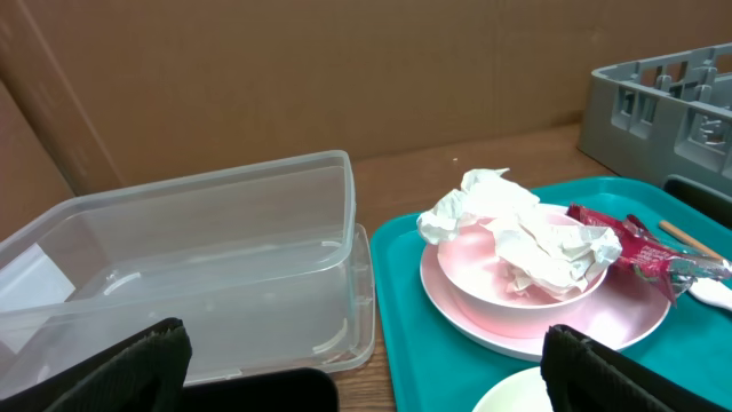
The distance between the lens and pixel (183, 346) is 9.3 centimetres.
The distance between the lens and pixel (435, 169) is 53.8 centimetres.
The distance between the lens and pixel (605, 240) is 24.3 centimetres.
